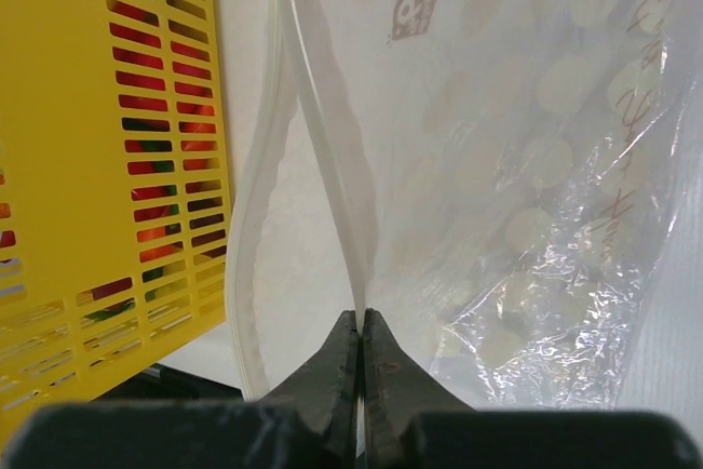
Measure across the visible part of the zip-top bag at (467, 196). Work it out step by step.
Physical span ≈ 32.4 cm
Endpoints: (242, 186), (675, 207)
Span in the image = √((675 − 242)² + (207 − 186)²) = 434 px
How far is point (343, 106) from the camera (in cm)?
35.6
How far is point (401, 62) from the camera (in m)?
0.324
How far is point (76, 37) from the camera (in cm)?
28.6
